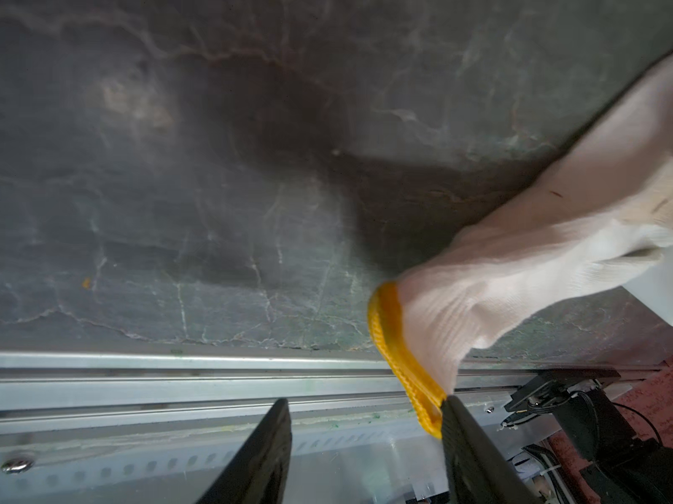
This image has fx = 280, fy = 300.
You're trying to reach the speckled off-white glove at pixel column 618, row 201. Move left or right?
Right.

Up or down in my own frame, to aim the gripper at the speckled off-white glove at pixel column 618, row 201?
Up.

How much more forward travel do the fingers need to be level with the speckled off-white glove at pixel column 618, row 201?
Around 3.5 cm.

